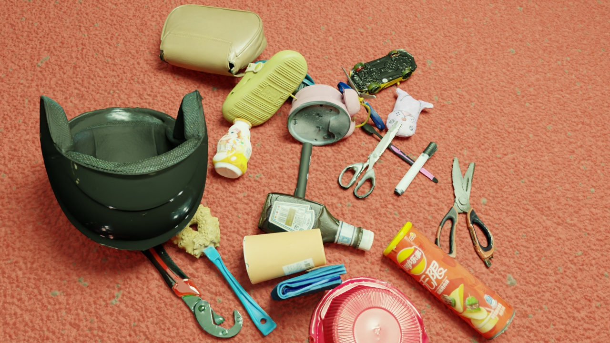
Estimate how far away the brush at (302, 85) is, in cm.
88.3
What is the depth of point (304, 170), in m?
0.804
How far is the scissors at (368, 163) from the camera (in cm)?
83.2
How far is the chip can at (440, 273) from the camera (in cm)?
72.6
